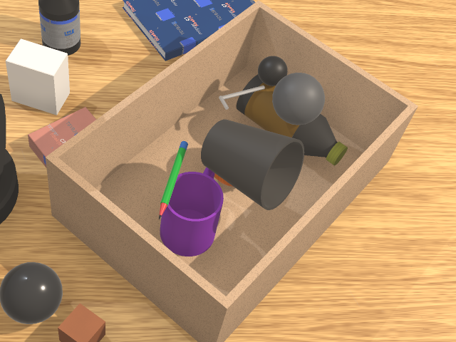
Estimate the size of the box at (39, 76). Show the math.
True span ≈ 8.8 cm
Edges: (6, 66), (69, 86)
Span in pixels = sqrt((69 - 6)^2 + (86 - 66)^2) = 66 px
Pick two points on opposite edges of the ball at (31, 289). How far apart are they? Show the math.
True span ≈ 6.5 cm
Edges: (31, 262), (31, 323)
Span in pixels = 323 - 262 = 61 px
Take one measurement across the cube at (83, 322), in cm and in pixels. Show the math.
True span ≈ 4.4 cm
Edges: (63, 322), (105, 322)
Span in pixels = 105 - 63 = 42 px
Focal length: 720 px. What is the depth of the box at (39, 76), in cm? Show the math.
Depth = focal length * true span / span in pixels = 720 * 8.8 / 66 = 96.0 cm
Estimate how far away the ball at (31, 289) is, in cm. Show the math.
Depth = focal length * true span / span in pixels = 720 * 6.5 / 61 = 76.7 cm
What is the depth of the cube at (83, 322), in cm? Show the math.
Depth = focal length * true span / span in pixels = 720 * 4.4 / 42 = 75.4 cm
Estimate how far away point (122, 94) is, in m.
1.010
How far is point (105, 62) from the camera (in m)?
1.040
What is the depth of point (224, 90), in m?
1.036
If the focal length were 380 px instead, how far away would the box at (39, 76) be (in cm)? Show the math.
Depth = focal length * true span / span in pixels = 380 * 8.8 / 66 = 50.7 cm
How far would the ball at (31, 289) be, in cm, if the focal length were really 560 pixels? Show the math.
Depth = focal length * true span / span in pixels = 560 * 6.5 / 61 = 59.7 cm
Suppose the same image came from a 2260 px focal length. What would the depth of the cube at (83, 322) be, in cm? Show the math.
Depth = focal length * true span / span in pixels = 2260 * 4.4 / 42 = 236.8 cm
